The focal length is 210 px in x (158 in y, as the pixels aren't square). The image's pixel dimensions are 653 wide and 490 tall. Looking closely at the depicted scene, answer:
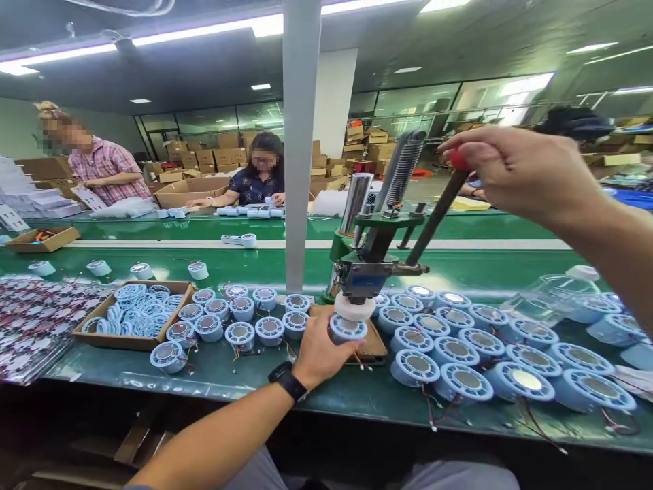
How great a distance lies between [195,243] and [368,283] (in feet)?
2.433

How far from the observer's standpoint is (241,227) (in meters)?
1.143

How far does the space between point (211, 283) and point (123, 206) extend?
112.0cm

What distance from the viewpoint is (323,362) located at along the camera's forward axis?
0.338m

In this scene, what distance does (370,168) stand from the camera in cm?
557.5

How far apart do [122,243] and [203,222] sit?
0.473 metres

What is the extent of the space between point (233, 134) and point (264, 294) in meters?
5.525

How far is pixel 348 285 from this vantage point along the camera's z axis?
1.143 ft

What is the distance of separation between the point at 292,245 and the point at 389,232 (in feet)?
0.606

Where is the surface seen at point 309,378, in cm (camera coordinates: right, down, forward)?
(-2.4, 25.6, 31.8)

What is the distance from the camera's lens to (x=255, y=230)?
111.3cm

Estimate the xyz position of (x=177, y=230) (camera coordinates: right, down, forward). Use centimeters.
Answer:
(-93.2, -12.6, 116.6)

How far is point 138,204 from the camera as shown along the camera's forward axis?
109.7cm

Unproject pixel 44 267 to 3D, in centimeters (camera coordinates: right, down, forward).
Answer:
(-98.9, 10.8, 49.5)

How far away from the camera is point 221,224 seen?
115.2cm

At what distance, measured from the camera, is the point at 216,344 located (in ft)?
1.337

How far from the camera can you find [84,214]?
3.738 feet
